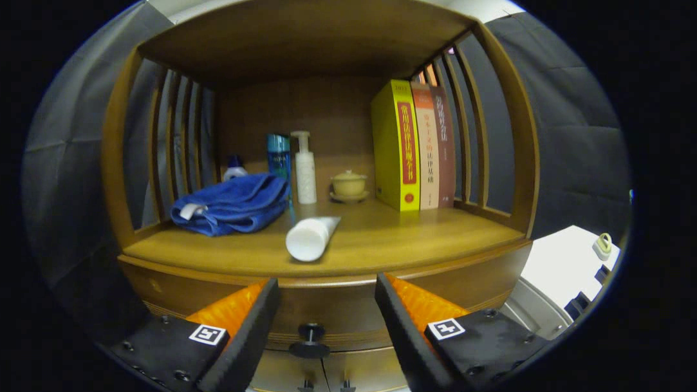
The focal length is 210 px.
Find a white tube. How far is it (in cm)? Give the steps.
Position in the image: (309, 233)
Edges: (294, 226), (328, 243)
Size in pixels = √((328 − 294)² + (243 − 226)²) = 38 px
Actual size ≈ 3.3 cm
Distance from the camera = focal length × actual size / size in pixels = 210 × 3.3 / 38 = 18.2 cm
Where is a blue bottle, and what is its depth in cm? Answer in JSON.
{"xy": [275, 140], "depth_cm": 44.1}
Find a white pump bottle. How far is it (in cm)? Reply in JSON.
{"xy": [304, 156], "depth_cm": 46.2}
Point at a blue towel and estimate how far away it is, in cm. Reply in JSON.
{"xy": [238, 205], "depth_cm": 27.9}
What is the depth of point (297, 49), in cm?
31.3
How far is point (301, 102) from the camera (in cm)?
47.8
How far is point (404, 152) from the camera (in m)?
0.330
